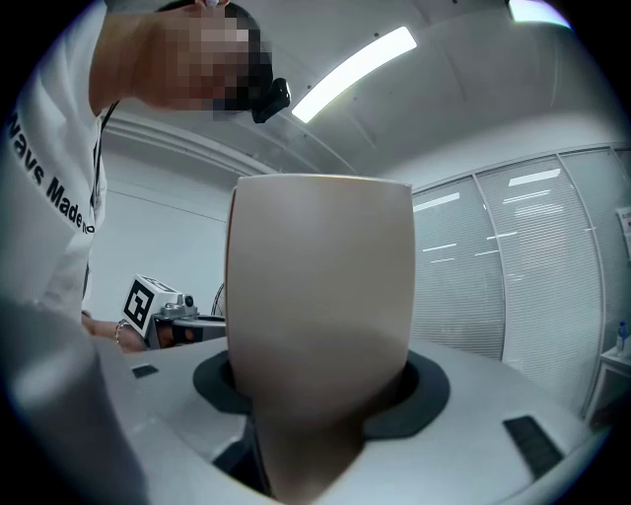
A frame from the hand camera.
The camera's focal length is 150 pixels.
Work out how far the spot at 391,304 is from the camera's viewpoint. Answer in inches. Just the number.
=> 2.3
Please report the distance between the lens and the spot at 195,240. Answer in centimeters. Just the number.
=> 151.6
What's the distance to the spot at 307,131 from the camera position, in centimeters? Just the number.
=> 147.7
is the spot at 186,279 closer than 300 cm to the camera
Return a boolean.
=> true
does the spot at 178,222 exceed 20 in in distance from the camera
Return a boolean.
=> true
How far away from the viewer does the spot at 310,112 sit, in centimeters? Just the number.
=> 113.1
